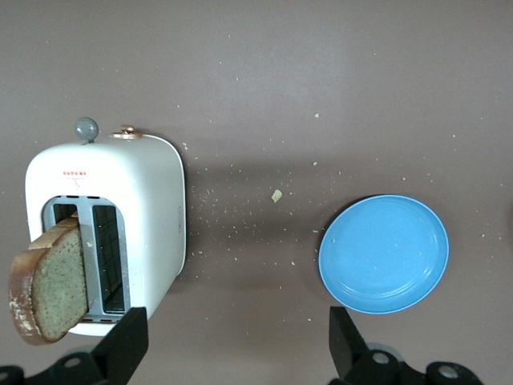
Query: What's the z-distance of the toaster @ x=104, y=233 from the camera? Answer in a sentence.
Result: Its depth is about 35.0 cm.
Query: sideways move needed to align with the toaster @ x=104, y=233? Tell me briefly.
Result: From here, 16.5 cm left.
